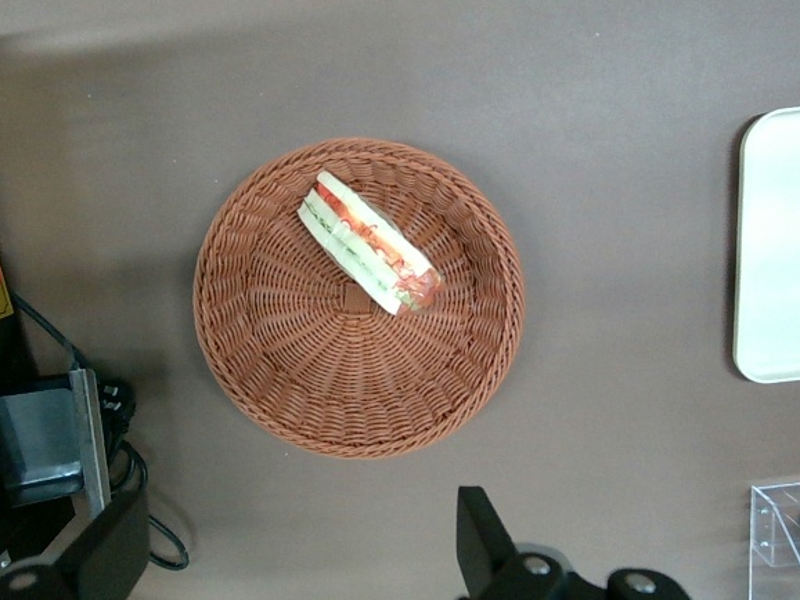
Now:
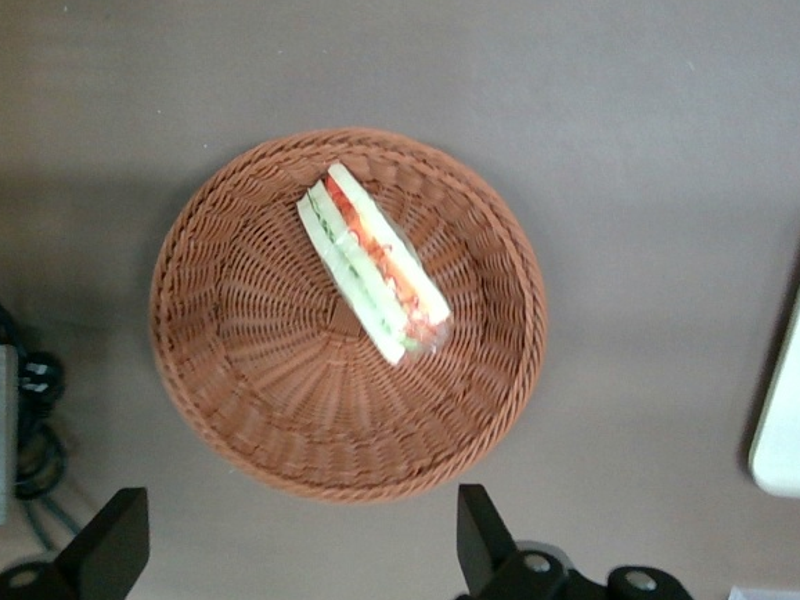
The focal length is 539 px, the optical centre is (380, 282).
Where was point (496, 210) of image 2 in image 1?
[458, 182]
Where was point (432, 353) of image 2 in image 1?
[434, 316]
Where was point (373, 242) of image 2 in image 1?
[361, 225]
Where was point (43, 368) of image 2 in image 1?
[116, 390]
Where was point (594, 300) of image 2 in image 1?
[563, 245]
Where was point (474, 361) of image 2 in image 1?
[471, 317]
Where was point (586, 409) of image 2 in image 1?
[579, 342]
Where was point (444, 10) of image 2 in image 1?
[386, 33]
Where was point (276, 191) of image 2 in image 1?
[279, 205]
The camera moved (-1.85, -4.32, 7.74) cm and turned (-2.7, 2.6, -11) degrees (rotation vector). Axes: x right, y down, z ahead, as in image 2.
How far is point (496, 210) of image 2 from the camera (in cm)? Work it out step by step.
Same point in image 1: (458, 182)
Lens distortion: small
Corrected for the turn = (458, 182) rotated by (2.7, -2.6, 11) degrees = (454, 171)
Shift in x = 454 - 496 = -42 px
Pixels from centre = 454 - 380 = 74 px
Depth = (focal length * move right - pixels from centre * move ahead) / shift = (539 * (-1.85) - 74 * 7.74) / (-42) = (-997.15 - 572.76) / (-42) = -1569.91 / (-42) = 37.4 cm
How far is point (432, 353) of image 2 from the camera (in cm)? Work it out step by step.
Same point in image 1: (434, 316)
Lens distortion: small
Corrected for the turn = (434, 316) rotated by (2.7, -2.6, 11) degrees = (404, 298)
Shift in y = 298 - 353 = -55 px
Pixels from centre = 298 - 282 = 16 px
Depth = (focal length * move down - pixels from centre * move ahead) / shift = (539 * (-4.32) - 16 * 7.74) / (-55) = (-2328.48 - 123.84) / (-55) = -2452.32 / (-55) = 44.6 cm
